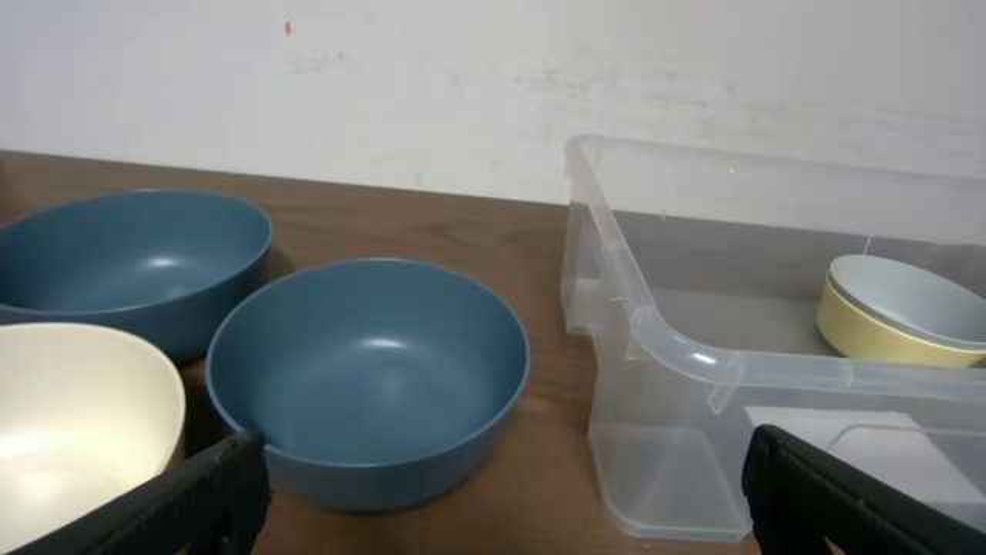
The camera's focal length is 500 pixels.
fingertip-to-white bowl at column 90, row 383 lateral offset (centimeters; count left as positive) = +21.1
the white bowl at column 90, row 383 approach-axis distance ahead of gripper (centimeters) = 13.5
